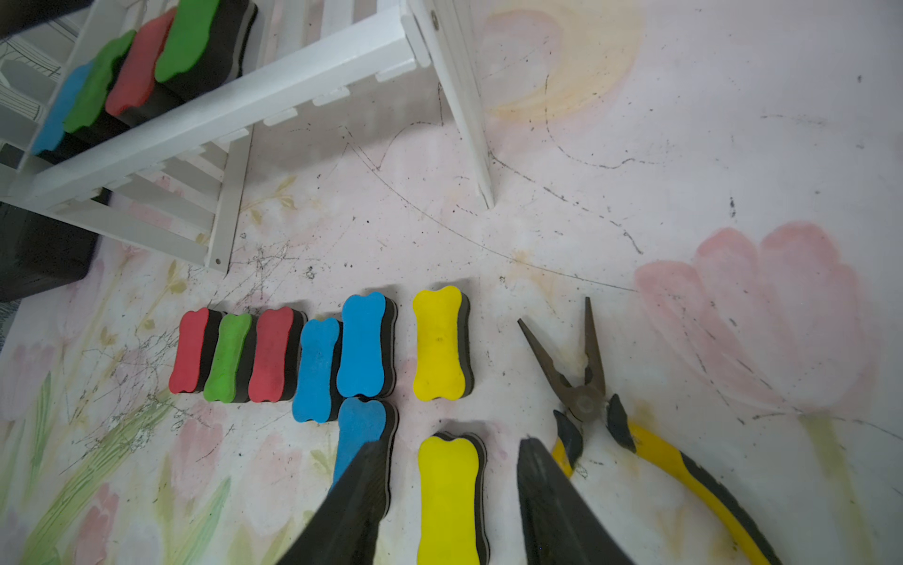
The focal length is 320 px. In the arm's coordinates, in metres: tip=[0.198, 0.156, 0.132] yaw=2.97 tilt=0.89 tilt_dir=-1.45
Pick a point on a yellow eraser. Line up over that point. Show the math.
Yellow eraser: at (447, 498)
Where the gripper would land: (511, 432)
Offset right in the image ≈ -0.037 m
Offset up in the image ≈ -0.033 m
Image right, in the arm's axes = (cos(yaw), sin(yaw)) = (cos(2.97), sin(2.97)) = (-0.985, 0.171)
Image up, in the arm's axes = (-sin(yaw), cos(yaw)) = (-0.171, -0.985)
Move = offset right × image right + offset up × image up = -0.037 × (-0.985, 0.171) + (-0.033) × (-0.171, -0.985) = (0.042, 0.026) m
Goal = tip + move = (0.198, 0.156) + (0.042, 0.026) = (0.240, 0.182) m
Length of the move = √(0.042² + 0.026²) = 0.049 m
Lined up to begin with (within 0.02 m)? 0.049 ≥ 0.02, so no
